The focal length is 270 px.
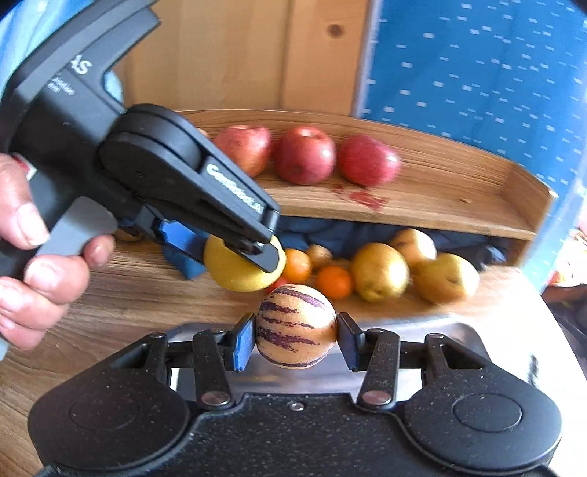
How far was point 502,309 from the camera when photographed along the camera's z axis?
0.26 metres

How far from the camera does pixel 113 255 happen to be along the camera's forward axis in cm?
27.0

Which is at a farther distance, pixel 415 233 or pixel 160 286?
pixel 415 233

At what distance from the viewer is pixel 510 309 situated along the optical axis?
0.857 feet

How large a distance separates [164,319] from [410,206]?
0.914 feet

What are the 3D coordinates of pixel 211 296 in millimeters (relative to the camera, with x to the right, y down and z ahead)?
(-80, 41, 248)

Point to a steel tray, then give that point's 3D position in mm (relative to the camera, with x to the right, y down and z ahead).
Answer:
(459, 330), at (160, 77, 228)

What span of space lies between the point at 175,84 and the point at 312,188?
23.0 centimetres

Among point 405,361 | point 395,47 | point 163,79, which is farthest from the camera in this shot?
point 163,79

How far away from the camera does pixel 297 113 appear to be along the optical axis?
0.30 m

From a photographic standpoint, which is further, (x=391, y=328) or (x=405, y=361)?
(x=391, y=328)

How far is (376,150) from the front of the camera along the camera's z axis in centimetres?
27.1

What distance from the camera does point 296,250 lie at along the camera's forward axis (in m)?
0.27

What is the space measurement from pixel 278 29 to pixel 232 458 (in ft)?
1.19

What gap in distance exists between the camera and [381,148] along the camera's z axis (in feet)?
0.90

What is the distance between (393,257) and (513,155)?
0.32 metres

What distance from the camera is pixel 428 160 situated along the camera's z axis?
0.33 metres

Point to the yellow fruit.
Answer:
(235, 273)

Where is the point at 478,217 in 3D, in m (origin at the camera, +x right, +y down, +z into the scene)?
(0.232, -0.045, 0.293)
